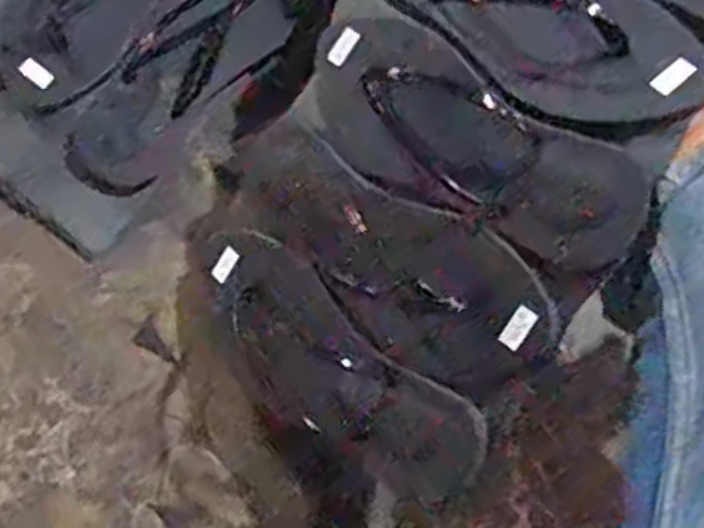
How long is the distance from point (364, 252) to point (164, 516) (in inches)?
9.18

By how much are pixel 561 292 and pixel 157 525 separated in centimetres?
31.6

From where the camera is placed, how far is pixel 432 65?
55.3 cm

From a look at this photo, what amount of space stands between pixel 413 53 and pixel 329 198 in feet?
0.35

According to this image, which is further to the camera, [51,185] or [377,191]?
[51,185]

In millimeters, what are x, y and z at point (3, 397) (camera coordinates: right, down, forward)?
(-252, 96, 643)

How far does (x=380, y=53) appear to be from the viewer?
57.6 cm

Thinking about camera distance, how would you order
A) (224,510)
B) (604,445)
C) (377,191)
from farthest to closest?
(224,510) > (377,191) > (604,445)

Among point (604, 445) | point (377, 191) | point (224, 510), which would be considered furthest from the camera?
point (224, 510)

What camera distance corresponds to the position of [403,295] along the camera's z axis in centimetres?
56.9

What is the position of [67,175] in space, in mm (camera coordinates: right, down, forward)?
(-218, -68, 681)

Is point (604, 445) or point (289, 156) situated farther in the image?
point (289, 156)

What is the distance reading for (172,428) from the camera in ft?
2.12

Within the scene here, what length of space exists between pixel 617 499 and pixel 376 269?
191 mm

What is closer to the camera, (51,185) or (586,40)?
(586,40)

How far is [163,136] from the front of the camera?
2.250 feet

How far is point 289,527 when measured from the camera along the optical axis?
628 millimetres

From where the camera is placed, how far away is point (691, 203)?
0.49 m

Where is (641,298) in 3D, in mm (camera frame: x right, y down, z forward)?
(155, 18, 498)

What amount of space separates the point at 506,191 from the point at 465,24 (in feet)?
0.35

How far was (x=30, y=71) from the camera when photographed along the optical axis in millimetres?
660

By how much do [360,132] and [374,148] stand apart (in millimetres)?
17

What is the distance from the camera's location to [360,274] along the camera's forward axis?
581 millimetres
